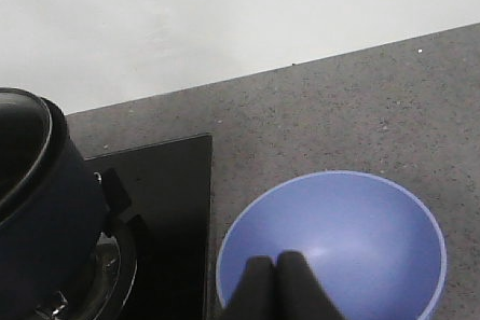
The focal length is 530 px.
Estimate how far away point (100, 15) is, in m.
0.581
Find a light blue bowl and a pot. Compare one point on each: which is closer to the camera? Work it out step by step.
Light blue bowl: at (369, 240), depth ≈ 40.5 cm
Pot: at (19, 208), depth ≈ 32.9 cm
Depths: 32.9 < 40.5
Answer: pot
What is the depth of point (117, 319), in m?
0.417
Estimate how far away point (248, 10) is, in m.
0.596
